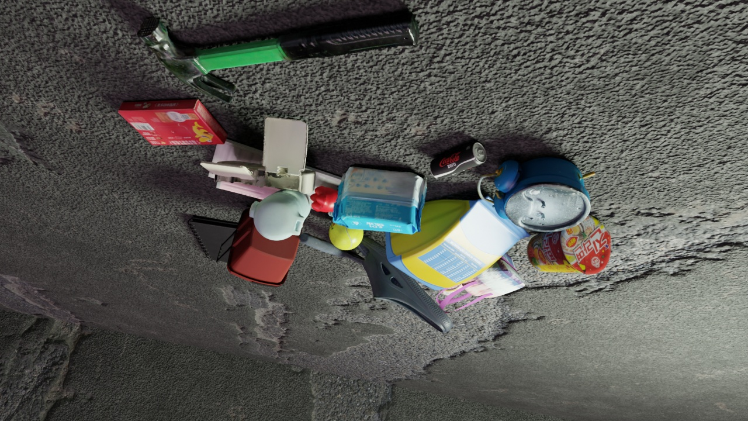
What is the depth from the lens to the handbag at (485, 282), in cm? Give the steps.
Edges: (441, 309), (516, 269)
Real size parallel to the image plane ≈ 16.8 cm
Size in the image = sqrt((516 - 441)^2 + (309 - 269)^2) = 85 px
Focal length ≈ 540 px
Depth = focal length * real size / size in the image = 540 * 16.8 / 85 = 106.7 cm
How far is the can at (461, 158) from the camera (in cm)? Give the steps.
Edges: (430, 171), (485, 150)
Real size parallel to the image plane ≈ 8.4 cm
Size in the image = sqrt((485 - 430)^2 + (171 - 150)^2) = 59 px
Depth = focal length * real size / size in the image = 540 * 8.4 / 59 = 76.9 cm
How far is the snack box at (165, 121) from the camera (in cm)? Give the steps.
Edges: (118, 110), (226, 136)
Real size parallel to the image plane ≈ 16.8 cm
Size in the image = sqrt((226 - 118)^2 + (136 - 110)^2) = 111 px
Depth = focal length * real size / size in the image = 540 * 16.8 / 111 = 81.7 cm
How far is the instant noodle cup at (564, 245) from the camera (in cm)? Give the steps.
Edges: (527, 245), (611, 245)
Real size parallel to the image plane ≈ 14.2 cm
Size in the image = 611 - 527 = 84 px
Depth = focal length * real size / size in the image = 540 * 14.2 / 84 = 91.3 cm
